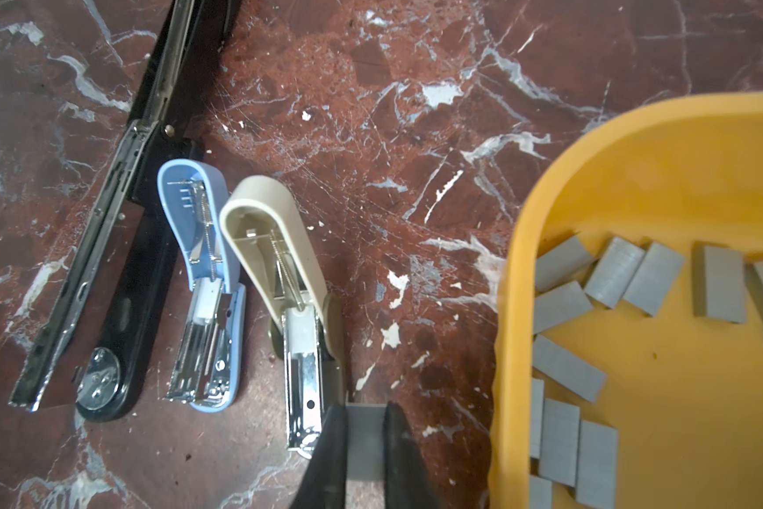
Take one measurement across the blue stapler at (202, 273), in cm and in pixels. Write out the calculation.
Real span ~ 11.0 cm
Edge pixels: (198, 162), (207, 411)
Apparent span = sqrt((207 - 198)**2 + (411 - 162)**2) = 249 px
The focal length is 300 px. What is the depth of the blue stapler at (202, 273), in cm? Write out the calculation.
Distance from the camera = focal length * real span / apparent span = 300 * 11.0 / 249 = 13.3 cm
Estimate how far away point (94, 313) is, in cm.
14.3
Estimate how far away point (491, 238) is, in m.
0.14
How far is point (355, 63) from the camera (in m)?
0.18
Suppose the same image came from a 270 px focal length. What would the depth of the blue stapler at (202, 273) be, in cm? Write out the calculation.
Distance from the camera = focal length * real span / apparent span = 270 * 11.0 / 249 = 11.9 cm
